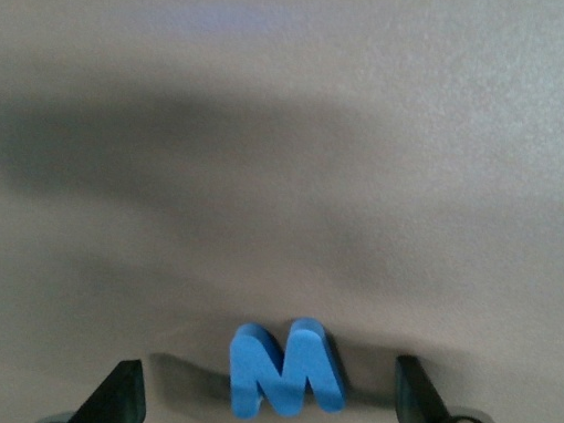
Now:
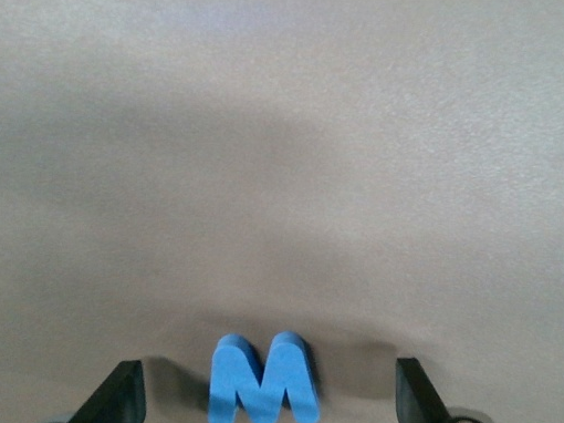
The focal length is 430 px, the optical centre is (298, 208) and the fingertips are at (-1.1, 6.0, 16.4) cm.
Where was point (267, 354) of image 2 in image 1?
[285, 342]
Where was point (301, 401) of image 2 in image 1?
[324, 389]
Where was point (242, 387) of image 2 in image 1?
[263, 376]
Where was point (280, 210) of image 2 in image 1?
[286, 193]
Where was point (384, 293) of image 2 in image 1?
[404, 272]
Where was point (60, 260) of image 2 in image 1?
[76, 259]
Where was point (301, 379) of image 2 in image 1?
[322, 367]
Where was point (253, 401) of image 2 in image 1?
[275, 390]
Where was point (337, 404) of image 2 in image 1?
[364, 391]
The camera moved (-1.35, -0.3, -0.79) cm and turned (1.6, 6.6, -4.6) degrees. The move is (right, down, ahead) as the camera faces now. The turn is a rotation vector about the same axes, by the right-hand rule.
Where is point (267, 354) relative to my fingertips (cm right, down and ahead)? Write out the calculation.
Same point in image 1: (285, 342)
Lens distortion: small
Corrected for the turn = (285, 342) rotated by (-1.6, -6.6, 4.6) degrees = (223, 353)
Shift in x = 223 - 267 = -44 px
Pixels from centre = 223 - 298 = -75 px
Depth = (focal length * move right - pixels from centre * move ahead) / shift = (430 * (-1.35) - (-75) * (-0.79)) / (-44) = (-580.5 - 59.25) / (-44) = -639.75 / (-44) = 14.5 cm
Right of the camera = (x - centre x) * depth / focal length = (267 - 298) * 14.5 / 430 = -1.0 cm
Down from the camera = (y - centre y) * depth / focal length = (354 - 208) * 14.5 / 430 = 4.9 cm
Offset = (right, down, depth) - fingertips = (-1.0, 4.9, 14.5) - (-1.1, 6.0, 16.4) = (0.1, -1.1, -1.9) cm
Is that point where the fingertips would close? maybe
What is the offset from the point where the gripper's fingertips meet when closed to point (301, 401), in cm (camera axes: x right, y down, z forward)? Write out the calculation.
Same point in image 1: (324, 389)
Lens distortion: small
Corrected for the turn = (324, 389) rotated by (-1.6, -6.6, 4.6) degrees = (259, 403)
Shift in x = 259 - 301 = -42 px
Pixels from centre = 259 - 298 = -39 px
Depth = (focal length * move right - pixels from centre * move ahead) / shift = (430 * (-1.35) - (-39) * (-0.79)) / (-42) = (-580.5 - 30.81) / (-42) = -611.31 / (-42) = 14.6 cm
Right of the camera = (x - centre x) * depth / focal length = (301 - 298) * 14.6 / 430 = 0.1 cm
Down from the camera = (y - centre y) * depth / focal length = (401 - 208) * 14.6 / 430 = 6.6 cm
Offset = (right, down, depth) - fingertips = (0.1, 6.6, 14.6) - (-1.1, 6.0, 16.4) = (1.2, 0.6, -1.8) cm
Is that point where the fingertips would close? yes
